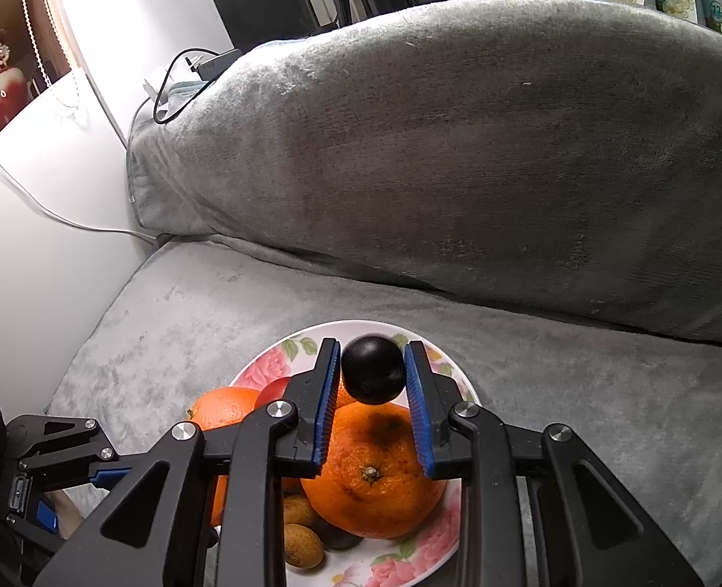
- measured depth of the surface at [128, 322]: 38 centimetres
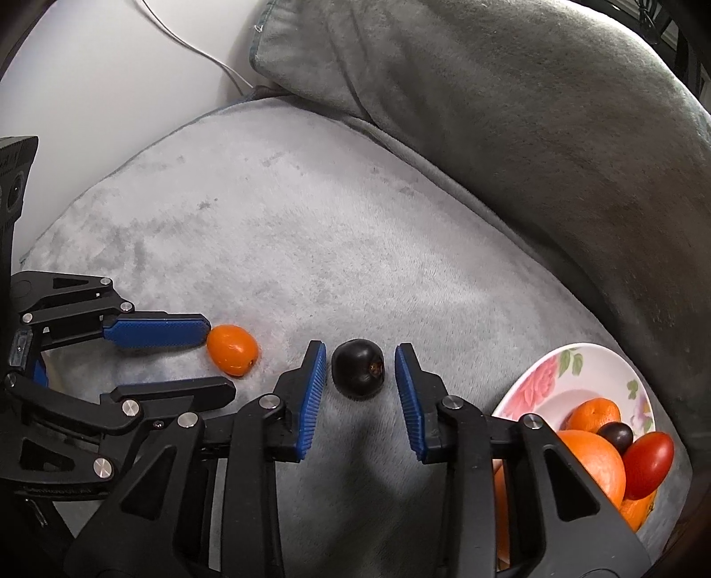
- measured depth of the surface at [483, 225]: 20 centimetres
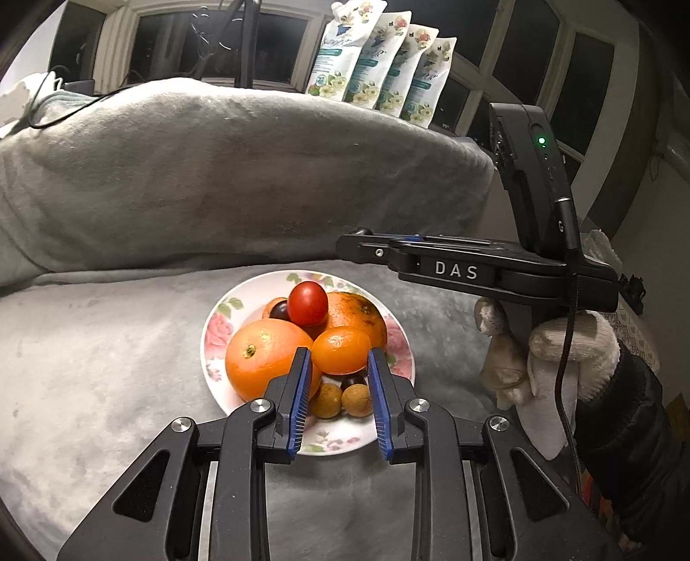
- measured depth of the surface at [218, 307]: 21 centimetres
